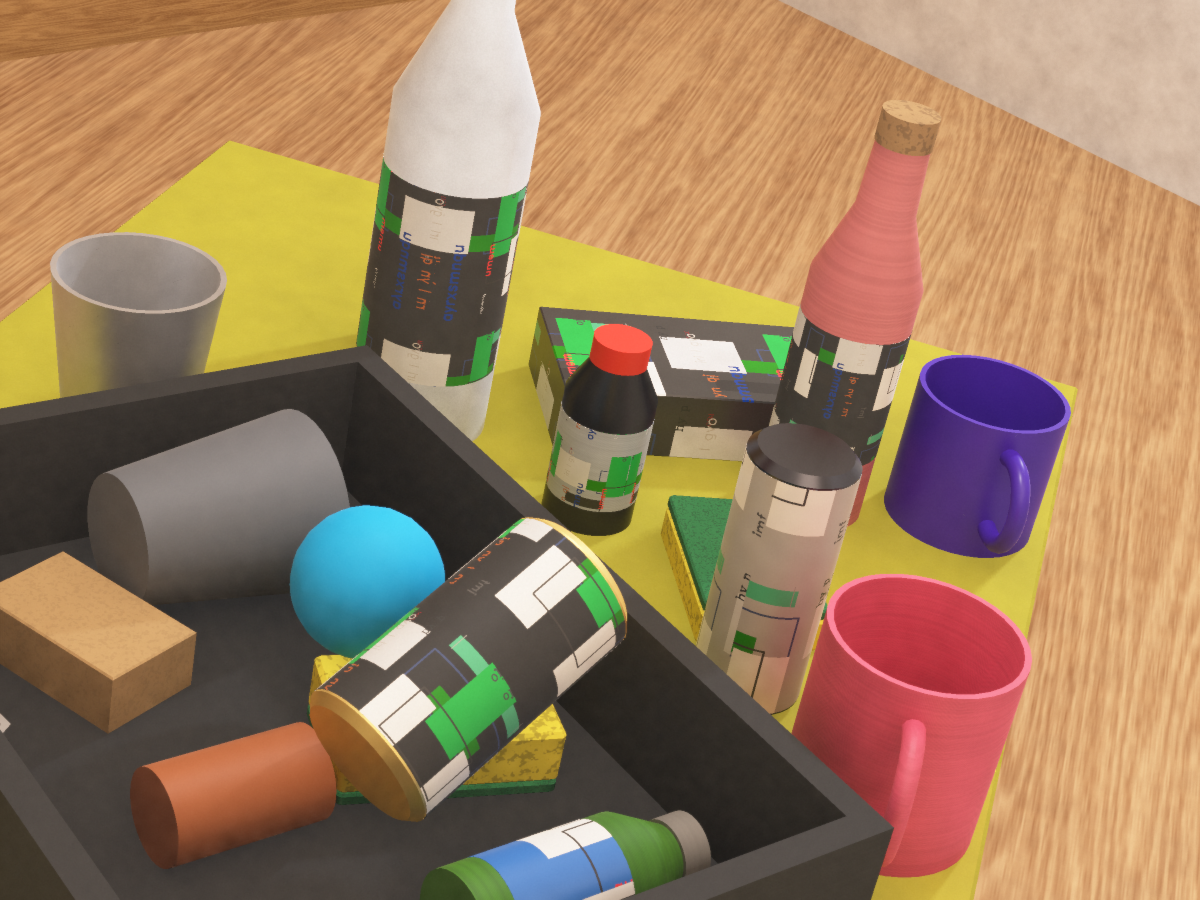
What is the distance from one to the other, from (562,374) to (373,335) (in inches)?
4.26

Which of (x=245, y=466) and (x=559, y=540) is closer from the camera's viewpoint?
(x=559, y=540)

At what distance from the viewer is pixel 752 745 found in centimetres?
90.9

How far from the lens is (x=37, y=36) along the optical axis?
354.6cm

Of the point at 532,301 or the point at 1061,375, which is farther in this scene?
the point at 1061,375

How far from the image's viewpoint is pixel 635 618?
37.76 inches

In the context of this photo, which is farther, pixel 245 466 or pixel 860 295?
pixel 860 295

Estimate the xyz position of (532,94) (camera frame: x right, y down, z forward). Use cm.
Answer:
(-3.4, -17.9, 112.2)

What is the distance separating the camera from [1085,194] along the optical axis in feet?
12.754

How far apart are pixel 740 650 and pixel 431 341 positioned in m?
0.254

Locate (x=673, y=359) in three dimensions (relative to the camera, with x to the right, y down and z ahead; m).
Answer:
(0.041, -0.051, 1.249)

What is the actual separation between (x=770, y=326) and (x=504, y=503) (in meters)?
0.332

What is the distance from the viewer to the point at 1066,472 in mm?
2998

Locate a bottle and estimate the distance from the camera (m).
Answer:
(863, 297), 1.126 m

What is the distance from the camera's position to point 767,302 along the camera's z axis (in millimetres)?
1427

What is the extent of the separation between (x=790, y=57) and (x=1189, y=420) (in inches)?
52.21

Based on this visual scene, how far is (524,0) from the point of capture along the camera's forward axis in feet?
13.832

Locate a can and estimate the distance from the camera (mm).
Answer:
(469, 668), 863 mm

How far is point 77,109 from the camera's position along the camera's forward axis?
3.419 meters
